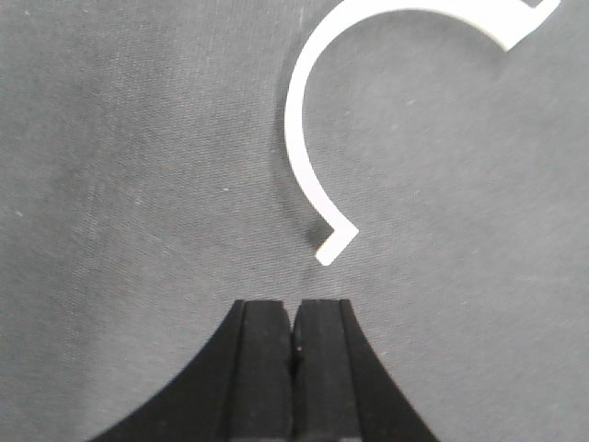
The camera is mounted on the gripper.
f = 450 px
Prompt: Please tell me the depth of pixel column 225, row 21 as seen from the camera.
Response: around 24.6 centimetres

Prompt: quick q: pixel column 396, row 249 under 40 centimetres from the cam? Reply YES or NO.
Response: YES

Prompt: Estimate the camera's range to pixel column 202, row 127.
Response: around 24.1 centimetres

